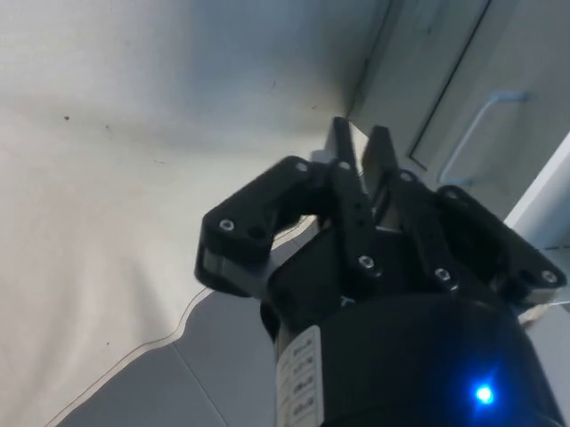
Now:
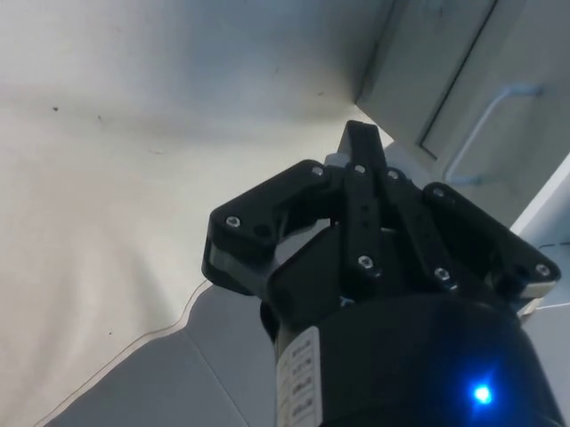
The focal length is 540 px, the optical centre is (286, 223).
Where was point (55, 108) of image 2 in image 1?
[66, 117]
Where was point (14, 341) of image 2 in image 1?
[15, 349]
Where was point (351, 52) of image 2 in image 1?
[344, 67]
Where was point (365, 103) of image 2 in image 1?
[357, 117]
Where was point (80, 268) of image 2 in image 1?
[82, 276]
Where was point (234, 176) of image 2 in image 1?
[232, 186]
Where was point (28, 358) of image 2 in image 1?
[28, 367]
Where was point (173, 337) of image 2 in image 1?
[163, 353]
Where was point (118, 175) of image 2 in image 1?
[122, 184]
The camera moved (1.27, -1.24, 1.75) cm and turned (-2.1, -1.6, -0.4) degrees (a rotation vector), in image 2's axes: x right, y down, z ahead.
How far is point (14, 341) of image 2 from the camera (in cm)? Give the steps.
In image 1: (15, 349)
Lens distortion: small
With the camera's turn undone = (15, 349) rotated by (2.1, 1.6, 0.4) degrees = (35, 325)
Shift in x = 35 - 14 = 21 px
Pixels from centre = 35 - 286 = -251 px
Depth = (focal length * move right - pixels from centre * move ahead) / shift = (540 * 1.27 - (-251) * 1.75) / 21 = (685.8 - (-439.25)) / 21 = 1125.05 / 21 = 53.6 cm
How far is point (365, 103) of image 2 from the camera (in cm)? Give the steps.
In image 1: (357, 117)
Lens distortion: small
With the camera's turn undone = (357, 117) rotated by (2.1, 1.6, 0.4) degrees = (374, 96)
Shift in x = 374 - 365 = 9 px, too small to triangulate
Estimated depth ~ 59.7 cm
